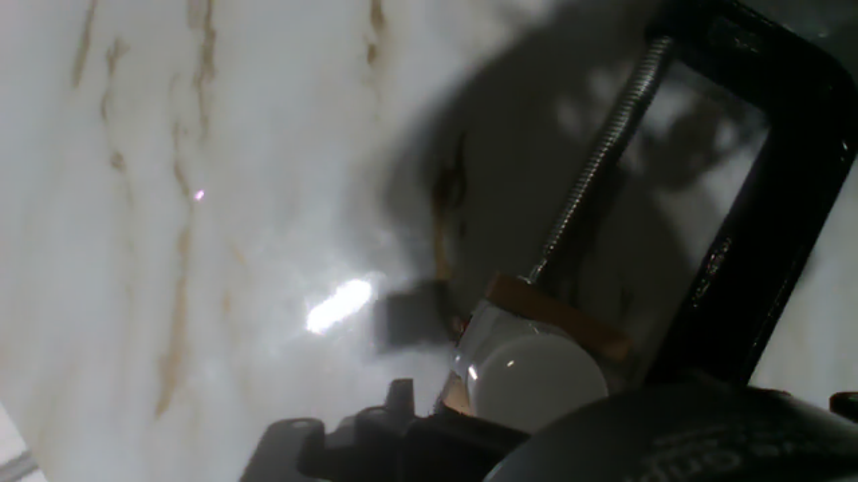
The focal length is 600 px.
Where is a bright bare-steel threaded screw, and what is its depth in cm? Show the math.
Location: (641, 86)
Edge pixels: (533, 283), (668, 38)
Size in pixels = sqrt((668 - 533)**2 + (283 - 38)**2) = 280 px
Actual size ~ 14.5 cm
Depth = focal length * actual size / size in pixels = 600 * 14.5 / 280 = 31.1 cm
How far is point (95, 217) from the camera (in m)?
0.311
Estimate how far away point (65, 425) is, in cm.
30.9
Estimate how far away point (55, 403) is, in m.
0.309
